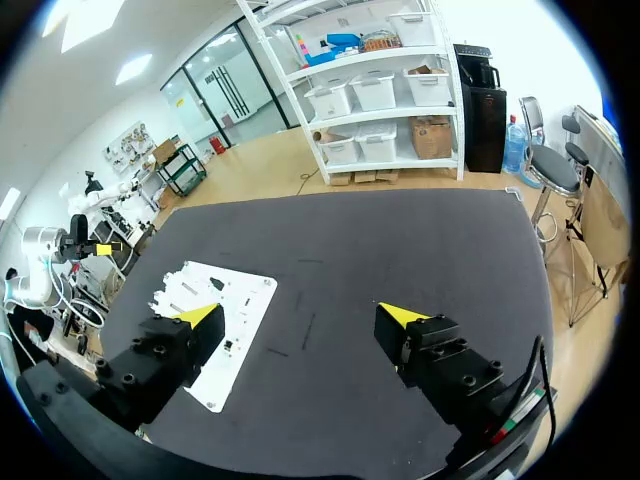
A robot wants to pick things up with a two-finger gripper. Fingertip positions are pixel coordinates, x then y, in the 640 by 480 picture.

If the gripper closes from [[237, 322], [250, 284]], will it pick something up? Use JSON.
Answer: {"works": false, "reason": "misses"}

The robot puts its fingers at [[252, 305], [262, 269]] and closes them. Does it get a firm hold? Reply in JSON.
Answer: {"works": false, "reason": "finger_hits_object"}

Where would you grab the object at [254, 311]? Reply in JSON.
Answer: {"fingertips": [[245, 327], [268, 283]]}

